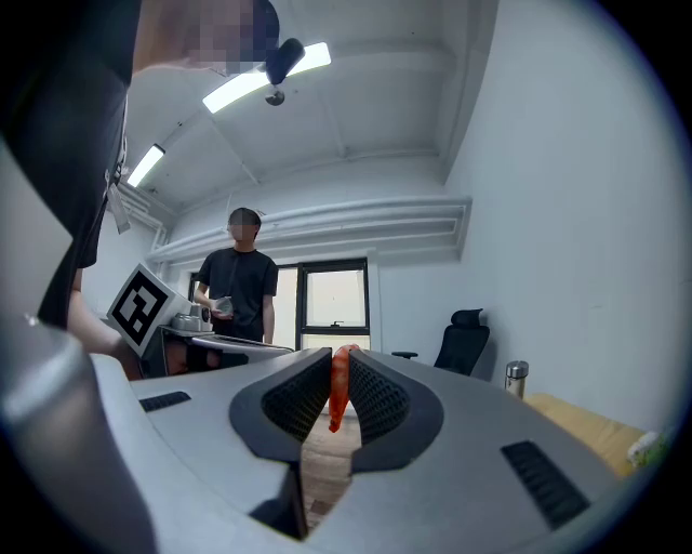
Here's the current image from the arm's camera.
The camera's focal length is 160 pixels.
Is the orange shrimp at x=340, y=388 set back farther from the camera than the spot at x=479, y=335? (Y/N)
N
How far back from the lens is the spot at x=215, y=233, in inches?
66.8 in.
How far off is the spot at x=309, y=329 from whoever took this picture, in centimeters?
Somewhere near 204.9 cm.
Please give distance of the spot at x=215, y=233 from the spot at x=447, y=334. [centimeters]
About 284.6 cm, straight-line.
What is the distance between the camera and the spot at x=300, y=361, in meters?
Close to 0.085 m.
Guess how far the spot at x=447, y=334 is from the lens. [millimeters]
1388 mm or so.
